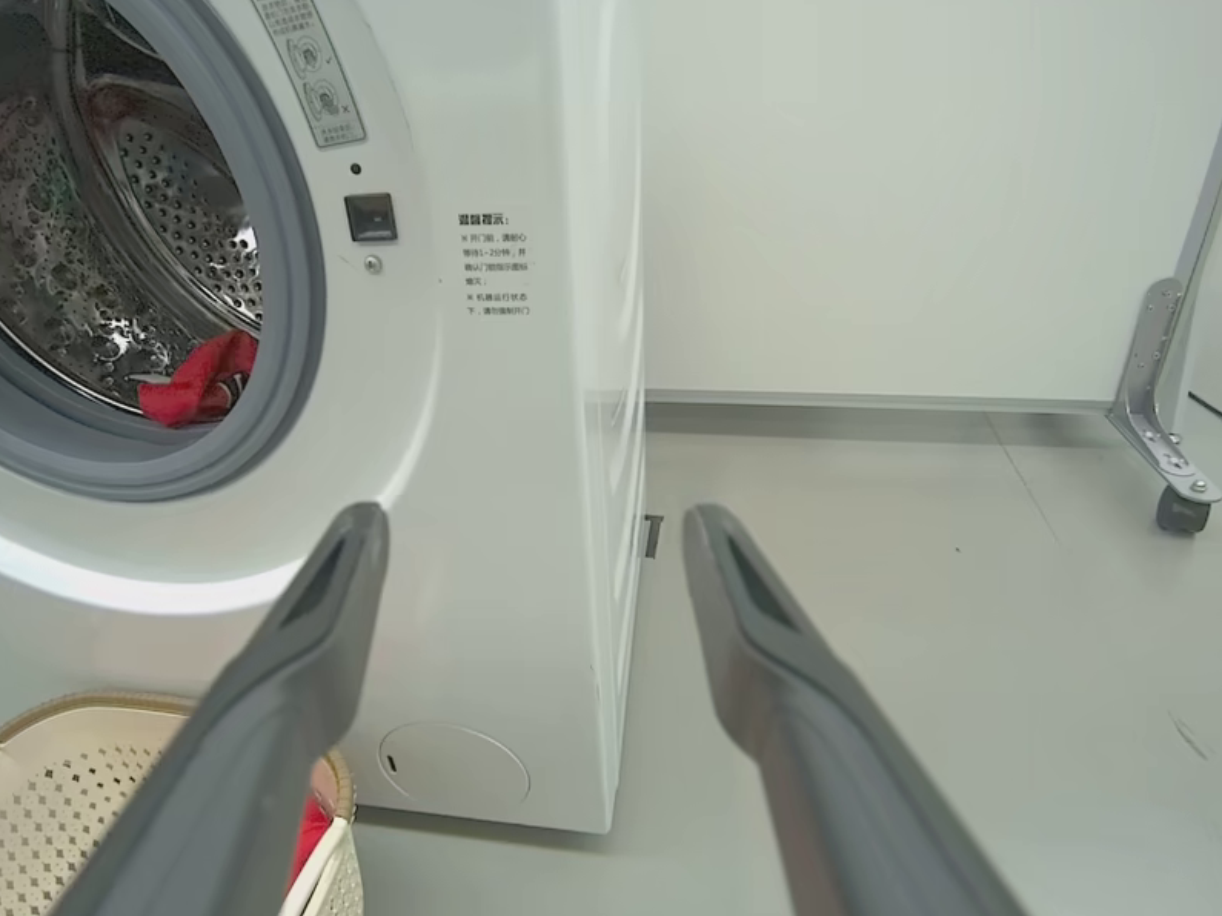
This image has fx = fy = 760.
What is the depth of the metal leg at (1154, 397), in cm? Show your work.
True size ≈ 23.4 cm
Endpoints: (1139, 315), (1179, 532)
Apparent size = sqrt((1179 - 1139)^2 + (532 - 315)^2) = 221 px
Distance from the camera = focal length * true size / apparent size = 760 * 23.4 / 221 = 80.5 cm
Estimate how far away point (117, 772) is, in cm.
54.9
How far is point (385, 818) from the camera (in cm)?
57.2
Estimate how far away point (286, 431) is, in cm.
40.8
